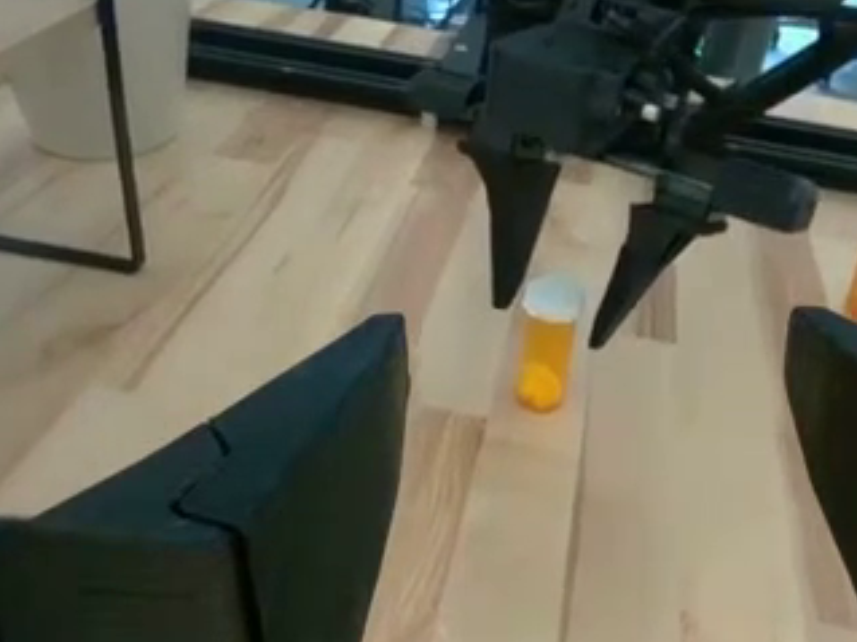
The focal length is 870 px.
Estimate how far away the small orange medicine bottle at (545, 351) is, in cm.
41.3
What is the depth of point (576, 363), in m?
0.438
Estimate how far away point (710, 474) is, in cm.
38.4
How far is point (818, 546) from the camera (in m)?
0.357
